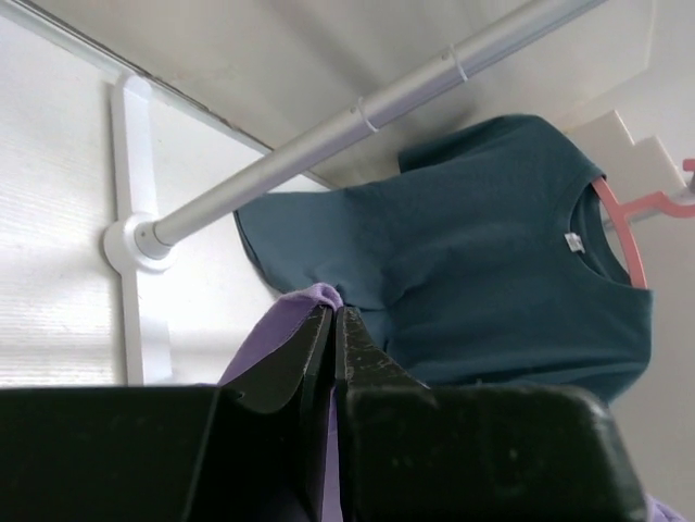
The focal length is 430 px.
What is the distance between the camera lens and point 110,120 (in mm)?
418

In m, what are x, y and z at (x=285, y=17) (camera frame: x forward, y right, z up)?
(0.478, -0.074, 0.283)

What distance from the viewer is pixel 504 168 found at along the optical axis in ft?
2.170

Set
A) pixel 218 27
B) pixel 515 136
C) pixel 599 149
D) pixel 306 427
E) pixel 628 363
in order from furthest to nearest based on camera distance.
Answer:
pixel 599 149 → pixel 515 136 → pixel 628 363 → pixel 218 27 → pixel 306 427

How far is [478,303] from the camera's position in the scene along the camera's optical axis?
637 mm

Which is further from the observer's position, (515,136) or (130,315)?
(515,136)

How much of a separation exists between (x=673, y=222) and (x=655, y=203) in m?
0.202

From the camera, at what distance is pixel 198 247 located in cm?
45.9

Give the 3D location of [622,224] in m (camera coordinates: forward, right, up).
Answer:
(0.568, 0.367, 0.057)

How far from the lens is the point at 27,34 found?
1.237 feet

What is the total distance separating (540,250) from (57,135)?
23.24 inches

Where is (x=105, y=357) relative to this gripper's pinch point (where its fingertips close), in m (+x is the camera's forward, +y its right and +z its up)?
(0.188, -0.190, -0.056)

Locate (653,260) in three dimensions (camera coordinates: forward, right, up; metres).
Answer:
(0.710, 0.511, 0.011)

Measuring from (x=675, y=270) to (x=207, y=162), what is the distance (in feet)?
2.433

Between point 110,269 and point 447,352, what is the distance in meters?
0.467

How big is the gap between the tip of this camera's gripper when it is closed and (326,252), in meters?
0.509

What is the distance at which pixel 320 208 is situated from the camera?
2.265 ft

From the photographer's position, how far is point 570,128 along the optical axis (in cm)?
83.1

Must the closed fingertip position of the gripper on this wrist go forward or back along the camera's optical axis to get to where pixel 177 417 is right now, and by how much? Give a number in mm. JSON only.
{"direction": "back", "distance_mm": 117}

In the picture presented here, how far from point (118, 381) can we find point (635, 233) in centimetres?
80.0

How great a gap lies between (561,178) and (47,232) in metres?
0.624

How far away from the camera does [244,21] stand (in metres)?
0.470

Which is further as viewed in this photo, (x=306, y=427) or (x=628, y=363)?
(x=628, y=363)

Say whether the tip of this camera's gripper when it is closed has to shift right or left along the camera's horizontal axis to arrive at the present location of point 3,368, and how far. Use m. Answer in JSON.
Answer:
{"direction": "left", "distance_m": 0.226}

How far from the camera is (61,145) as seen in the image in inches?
14.44

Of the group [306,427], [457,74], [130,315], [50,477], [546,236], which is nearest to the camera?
[50,477]

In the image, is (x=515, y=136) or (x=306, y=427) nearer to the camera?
(x=306, y=427)
